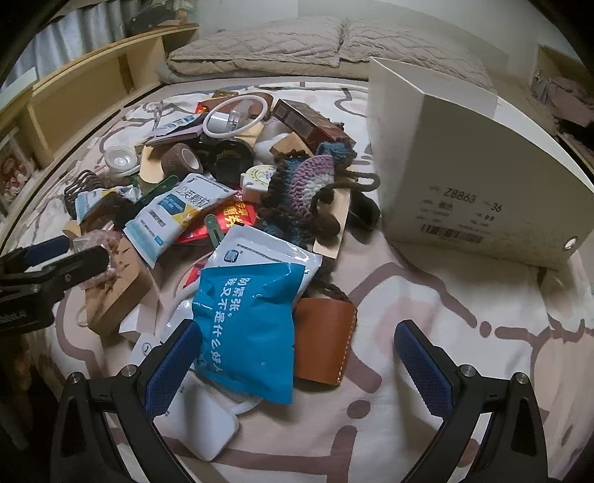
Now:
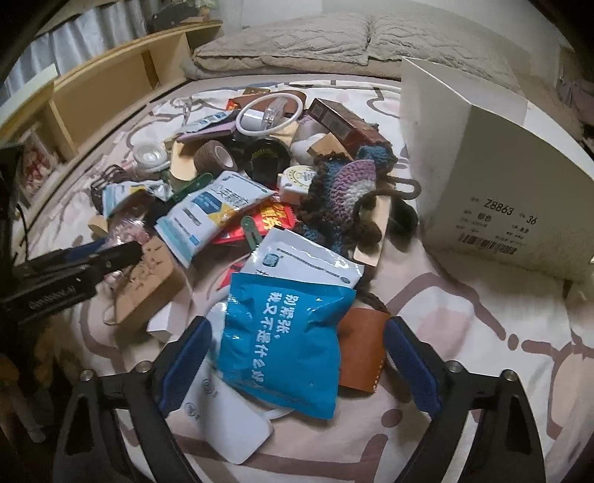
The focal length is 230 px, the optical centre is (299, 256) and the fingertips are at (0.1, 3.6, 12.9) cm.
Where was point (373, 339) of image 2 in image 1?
[335, 329]
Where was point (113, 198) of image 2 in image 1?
[85, 203]
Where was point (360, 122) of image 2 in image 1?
[325, 121]
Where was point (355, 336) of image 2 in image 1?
[317, 328]
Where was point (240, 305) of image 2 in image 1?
[204, 295]
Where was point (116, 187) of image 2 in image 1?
[88, 192]
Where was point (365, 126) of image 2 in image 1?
[329, 125]
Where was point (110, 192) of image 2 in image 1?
[82, 197]
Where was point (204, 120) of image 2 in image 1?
[173, 124]
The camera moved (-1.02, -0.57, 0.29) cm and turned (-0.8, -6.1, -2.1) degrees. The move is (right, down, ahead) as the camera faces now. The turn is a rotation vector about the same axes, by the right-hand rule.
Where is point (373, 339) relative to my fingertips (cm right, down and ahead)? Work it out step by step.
In image 1: (335, 329)
Lens distortion: too large to triangulate
Estimated depth ≈ 11.0 cm
Right of the camera ≈ 3.9 cm
Down from the camera ≈ 4.3 cm
Offset = (right, down, depth) − fingertips = (3.9, 4.3, 11.0) − (0.1, 3.6, 12.9) = (3.8, 0.7, -1.9) cm
Between the fingers? maybe
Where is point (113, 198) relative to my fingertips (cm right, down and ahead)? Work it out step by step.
In image 1: (85, 203)
Lens distortion: too large to triangulate
Estimated depth ≈ 16.9 cm
Right of the camera ≈ -18.7 cm
Down from the camera ≈ -5.8 cm
Offset = (right, down, depth) − fingertips = (-18.7, -5.8, 16.9) − (0.1, 3.6, 12.9) = (-18.8, -9.4, 4.0) cm
Between the fingers? no
